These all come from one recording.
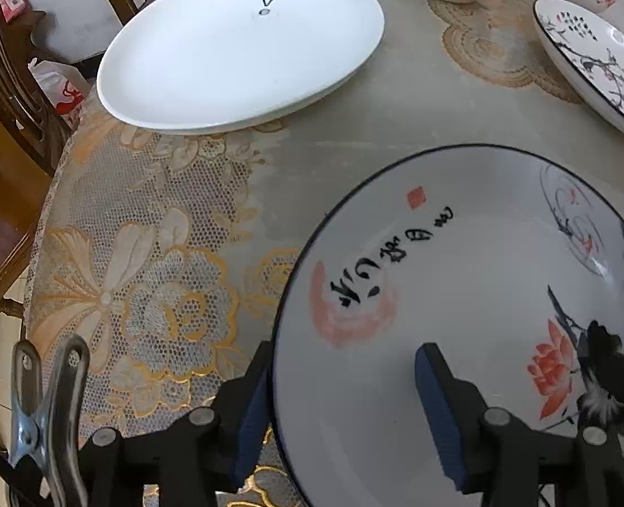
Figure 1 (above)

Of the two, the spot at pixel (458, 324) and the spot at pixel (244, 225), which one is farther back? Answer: The spot at pixel (244, 225) is the more distant one.
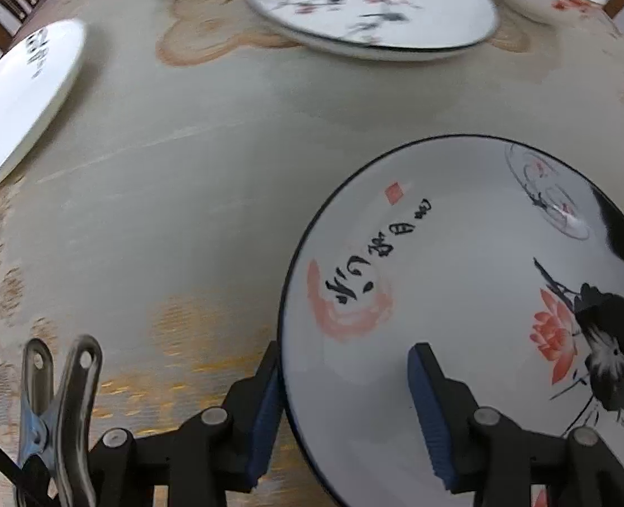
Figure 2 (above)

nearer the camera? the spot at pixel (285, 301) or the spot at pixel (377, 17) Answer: The spot at pixel (285, 301) sits closer.
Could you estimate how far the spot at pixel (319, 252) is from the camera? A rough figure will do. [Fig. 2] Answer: Depth: 0.12 meters.
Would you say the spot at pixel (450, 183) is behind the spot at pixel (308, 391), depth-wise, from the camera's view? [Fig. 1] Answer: yep
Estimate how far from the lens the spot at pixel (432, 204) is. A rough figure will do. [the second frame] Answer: 0.14 meters, roughly.
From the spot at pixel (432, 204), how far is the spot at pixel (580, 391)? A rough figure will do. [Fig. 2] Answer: Somewhere around 0.11 meters.
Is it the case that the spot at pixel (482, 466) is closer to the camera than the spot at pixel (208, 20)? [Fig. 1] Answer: yep
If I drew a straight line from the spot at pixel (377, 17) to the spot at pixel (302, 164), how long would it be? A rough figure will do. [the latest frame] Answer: Just about 0.13 meters.
